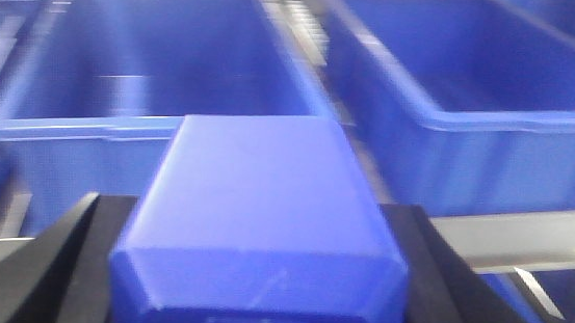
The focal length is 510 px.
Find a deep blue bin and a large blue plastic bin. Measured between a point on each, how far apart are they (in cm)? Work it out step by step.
Deep blue bin: pixel (256, 260), depth ~ 7.4 cm
Large blue plastic bin: pixel (122, 62), depth ~ 94.3 cm
Difference in the image plane ~ 25.1 cm
Depth difference = 94.3 - 7.4 = 86.9 cm
Straight-line distance = sqrt(difference in the image plane**2 + depth difference**2) = sqrt(25.1**2 + 86.9**2) = 90.5 cm
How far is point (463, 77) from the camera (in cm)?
105.0
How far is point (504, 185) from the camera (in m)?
0.609
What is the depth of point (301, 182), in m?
0.095
